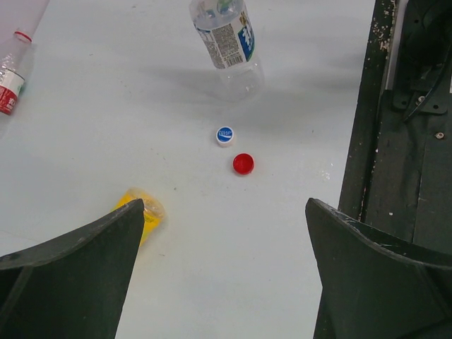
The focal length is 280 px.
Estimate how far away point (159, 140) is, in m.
0.48
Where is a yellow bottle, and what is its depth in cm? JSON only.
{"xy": [154, 211], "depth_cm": 41.2}
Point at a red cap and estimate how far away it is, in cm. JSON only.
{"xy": [244, 162], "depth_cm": 42.5}
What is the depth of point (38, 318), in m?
0.07
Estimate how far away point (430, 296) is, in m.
0.06
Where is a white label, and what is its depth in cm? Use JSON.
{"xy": [229, 42], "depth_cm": 34.1}
